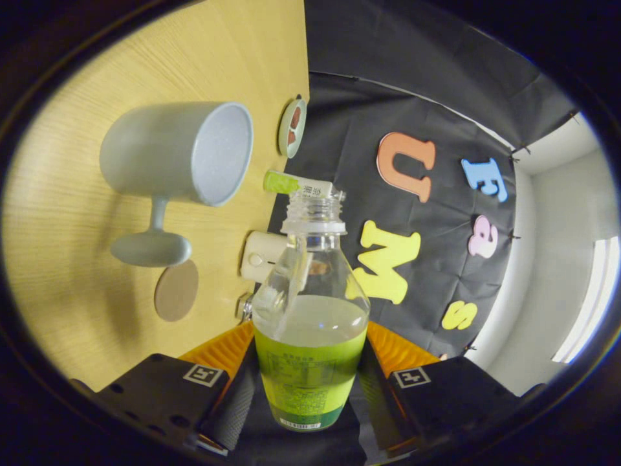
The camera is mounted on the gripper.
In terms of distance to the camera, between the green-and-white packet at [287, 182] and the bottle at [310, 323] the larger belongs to the green-and-white packet.
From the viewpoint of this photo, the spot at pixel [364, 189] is 76.2 cm away.
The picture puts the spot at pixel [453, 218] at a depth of 80.0 cm.
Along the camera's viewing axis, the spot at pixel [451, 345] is 84.2 cm out.
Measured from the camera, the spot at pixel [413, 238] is 79.9 cm away.
